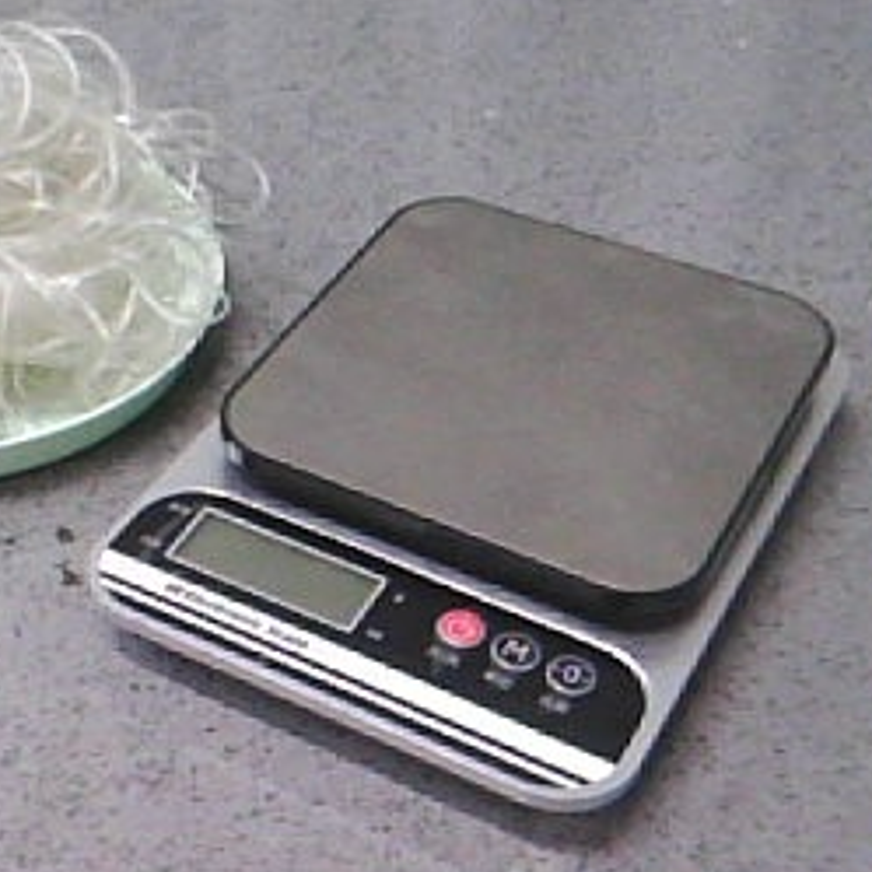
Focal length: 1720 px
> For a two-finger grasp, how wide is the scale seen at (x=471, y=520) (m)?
about 0.140 metres
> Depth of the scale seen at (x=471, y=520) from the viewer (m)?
about 0.434 metres
